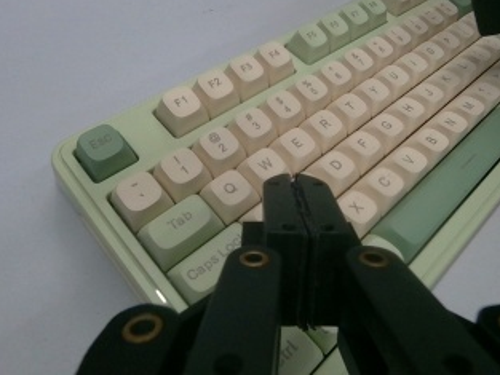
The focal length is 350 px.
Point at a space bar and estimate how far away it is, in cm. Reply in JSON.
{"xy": [411, 222], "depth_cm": 13.7}
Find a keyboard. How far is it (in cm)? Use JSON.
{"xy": [395, 106], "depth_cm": 17.3}
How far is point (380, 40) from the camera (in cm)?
19.6
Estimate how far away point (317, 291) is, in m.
0.072
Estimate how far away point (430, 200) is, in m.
0.144
